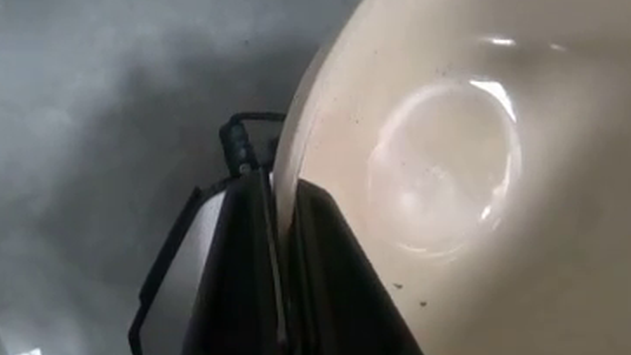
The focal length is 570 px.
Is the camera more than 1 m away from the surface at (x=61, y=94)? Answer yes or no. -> no
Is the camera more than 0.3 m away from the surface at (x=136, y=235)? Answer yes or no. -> yes
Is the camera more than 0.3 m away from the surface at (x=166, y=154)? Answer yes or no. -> yes
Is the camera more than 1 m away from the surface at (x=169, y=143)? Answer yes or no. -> no
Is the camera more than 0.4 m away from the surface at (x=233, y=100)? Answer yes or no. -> yes
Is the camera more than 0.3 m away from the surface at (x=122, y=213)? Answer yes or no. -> yes
